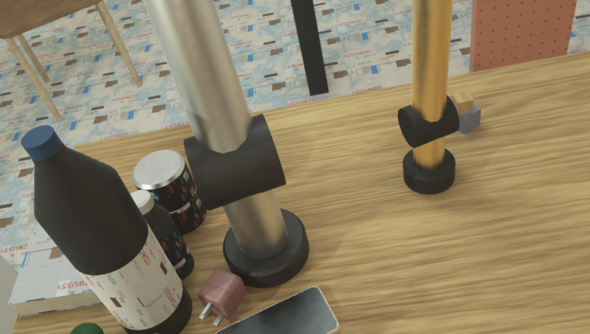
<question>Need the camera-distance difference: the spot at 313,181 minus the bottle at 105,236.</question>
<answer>around 28.5 cm</answer>
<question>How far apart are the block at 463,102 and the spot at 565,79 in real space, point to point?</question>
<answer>around 20.5 cm</answer>
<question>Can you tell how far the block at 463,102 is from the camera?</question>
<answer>around 80.5 cm</answer>
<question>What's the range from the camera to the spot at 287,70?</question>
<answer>around 240.8 cm</answer>
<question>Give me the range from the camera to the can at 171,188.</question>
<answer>around 72.9 cm</answer>
